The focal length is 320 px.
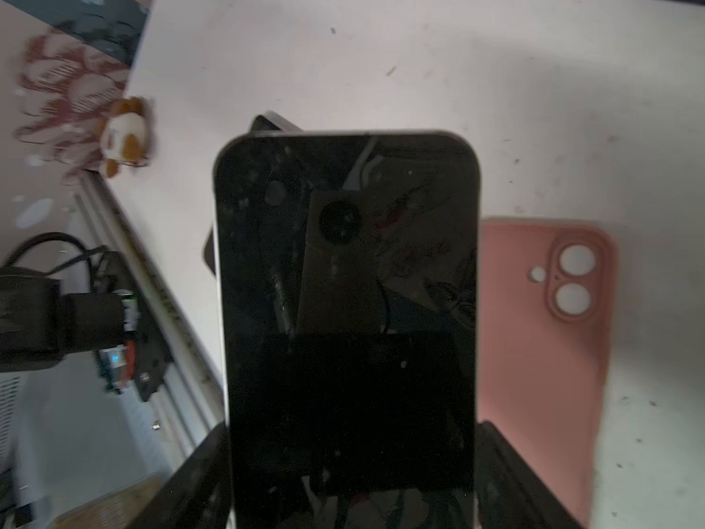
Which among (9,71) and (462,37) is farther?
(9,71)

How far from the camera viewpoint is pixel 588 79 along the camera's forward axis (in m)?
0.154

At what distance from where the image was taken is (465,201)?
73 mm

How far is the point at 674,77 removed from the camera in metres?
0.137

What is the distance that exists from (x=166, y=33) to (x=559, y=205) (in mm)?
491

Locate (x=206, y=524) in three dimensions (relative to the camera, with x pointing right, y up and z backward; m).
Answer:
(-0.028, -0.047, -0.063)

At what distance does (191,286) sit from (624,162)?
36.2cm

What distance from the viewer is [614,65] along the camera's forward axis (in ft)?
0.489

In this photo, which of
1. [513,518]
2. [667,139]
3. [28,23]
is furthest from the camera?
[28,23]

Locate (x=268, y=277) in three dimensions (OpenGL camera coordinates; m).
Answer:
(-0.020, -0.003, -0.076)

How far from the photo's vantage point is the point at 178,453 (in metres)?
0.329

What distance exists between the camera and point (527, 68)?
17.0 cm

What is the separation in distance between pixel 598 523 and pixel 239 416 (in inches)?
6.75

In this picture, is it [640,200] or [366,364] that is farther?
[640,200]

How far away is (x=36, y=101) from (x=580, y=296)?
0.701 meters

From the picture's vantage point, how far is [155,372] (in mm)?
354

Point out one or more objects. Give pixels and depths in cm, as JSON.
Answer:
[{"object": "phone", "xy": [347, 296], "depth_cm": 7.5}]

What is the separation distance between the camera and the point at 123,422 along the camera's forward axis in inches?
15.76
